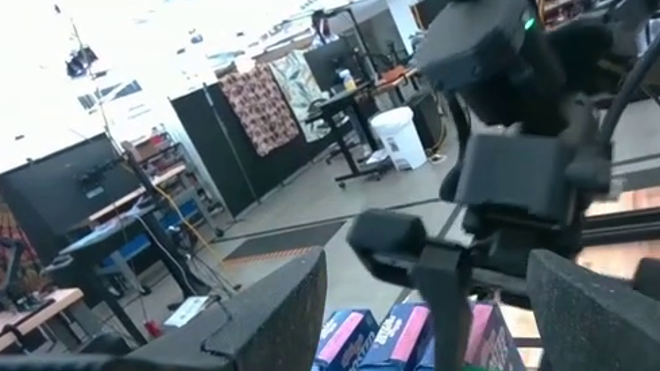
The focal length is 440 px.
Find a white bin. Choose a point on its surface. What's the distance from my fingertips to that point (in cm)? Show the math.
Where the fingertips would meet: pixel (429, 268), depth: about 11.0 cm
White bin: pixel (396, 136), depth: about 449.3 cm
Ahead = object depth - fingertip depth = 449.3 - 11.0 = 438.3 cm
Right of the fingertips: about 6.9 cm
Down from the fingertips: about -58.1 cm
Distance = sqrt(ahead^2 + right^2 + down^2) = sqrt(438.3^2 + 6.9^2 + (-58.1)^2) = 442.2 cm
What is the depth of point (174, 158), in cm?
509.7
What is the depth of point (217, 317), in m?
0.070
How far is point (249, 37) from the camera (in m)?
5.452
